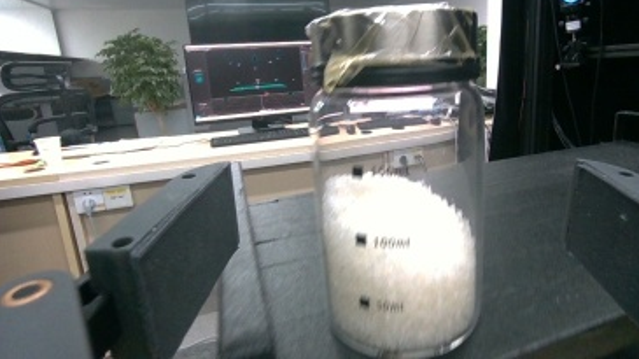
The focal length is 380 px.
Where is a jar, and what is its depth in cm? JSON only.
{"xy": [396, 109], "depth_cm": 11.8}
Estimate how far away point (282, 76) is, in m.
1.608
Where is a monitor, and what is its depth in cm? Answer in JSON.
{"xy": [249, 81], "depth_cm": 158.1}
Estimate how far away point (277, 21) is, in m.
4.853
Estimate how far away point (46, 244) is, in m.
1.196
